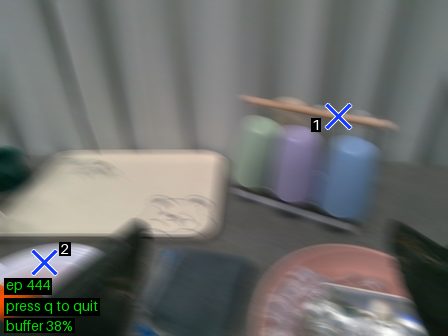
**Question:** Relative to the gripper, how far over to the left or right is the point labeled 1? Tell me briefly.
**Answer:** Maybe 0.153 m to the right.

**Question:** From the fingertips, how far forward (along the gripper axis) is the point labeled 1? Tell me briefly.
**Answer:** 0.372 m ahead.

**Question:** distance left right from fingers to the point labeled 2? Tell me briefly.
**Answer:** Around 0.278 m to the left.

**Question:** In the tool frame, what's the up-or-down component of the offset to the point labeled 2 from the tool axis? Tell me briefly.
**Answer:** Should be 0.257 m down.

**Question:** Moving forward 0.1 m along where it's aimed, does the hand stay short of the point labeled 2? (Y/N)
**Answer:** Y

